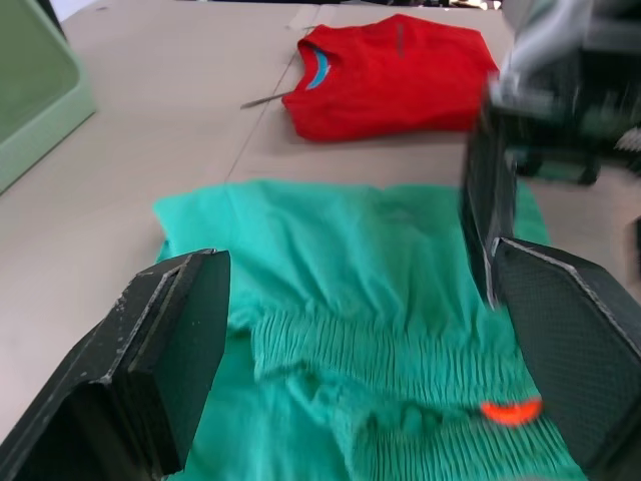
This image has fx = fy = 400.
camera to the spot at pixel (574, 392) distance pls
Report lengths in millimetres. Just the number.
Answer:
68
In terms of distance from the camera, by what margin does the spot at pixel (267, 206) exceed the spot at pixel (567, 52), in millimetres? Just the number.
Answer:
116
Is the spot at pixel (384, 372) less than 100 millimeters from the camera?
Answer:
No.
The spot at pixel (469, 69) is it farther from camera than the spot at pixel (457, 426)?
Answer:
Yes.
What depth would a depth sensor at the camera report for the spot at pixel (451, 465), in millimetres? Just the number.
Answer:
164
